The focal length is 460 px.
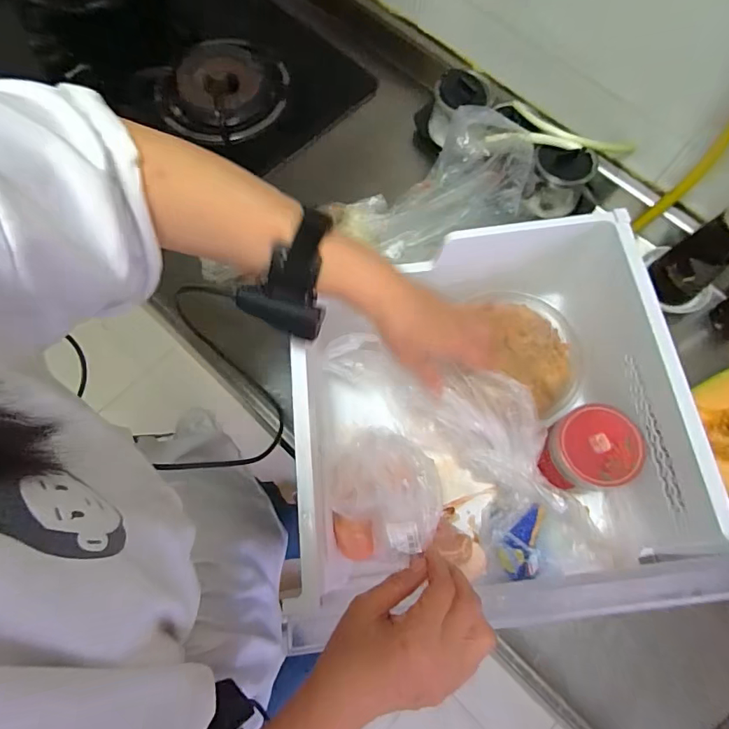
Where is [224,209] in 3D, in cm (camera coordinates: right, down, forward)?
(-9.2, -10.1, 31.0)

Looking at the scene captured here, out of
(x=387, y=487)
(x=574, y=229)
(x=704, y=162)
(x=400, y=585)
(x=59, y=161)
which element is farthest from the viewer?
(x=704, y=162)

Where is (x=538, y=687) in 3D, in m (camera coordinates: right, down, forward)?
(0.192, 0.357, 0.482)

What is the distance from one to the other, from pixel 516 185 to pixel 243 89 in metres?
0.46

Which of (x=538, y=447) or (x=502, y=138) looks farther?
(x=502, y=138)

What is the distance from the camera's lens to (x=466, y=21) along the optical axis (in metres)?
0.74

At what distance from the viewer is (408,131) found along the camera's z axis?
77.0 centimetres

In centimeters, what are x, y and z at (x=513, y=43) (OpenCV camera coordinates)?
(23.2, -49.4, 74.6)

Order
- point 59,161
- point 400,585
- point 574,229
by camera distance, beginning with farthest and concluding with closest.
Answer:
point 574,229 → point 400,585 → point 59,161

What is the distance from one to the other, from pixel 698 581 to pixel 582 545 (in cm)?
11.9

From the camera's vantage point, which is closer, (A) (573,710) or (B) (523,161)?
(A) (573,710)

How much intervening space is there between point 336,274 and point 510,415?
0.807 ft

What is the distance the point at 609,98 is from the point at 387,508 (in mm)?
737

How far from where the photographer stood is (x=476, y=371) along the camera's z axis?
0.47 meters

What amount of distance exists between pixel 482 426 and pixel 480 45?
25.10 inches

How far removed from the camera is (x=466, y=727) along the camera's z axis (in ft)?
4.38

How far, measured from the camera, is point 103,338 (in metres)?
1.43

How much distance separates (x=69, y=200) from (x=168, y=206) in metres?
0.07

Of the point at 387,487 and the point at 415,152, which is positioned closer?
the point at 387,487

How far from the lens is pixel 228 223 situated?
317 millimetres

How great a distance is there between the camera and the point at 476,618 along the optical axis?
308 millimetres

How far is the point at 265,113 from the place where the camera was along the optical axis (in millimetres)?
758

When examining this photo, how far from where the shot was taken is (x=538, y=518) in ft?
1.48
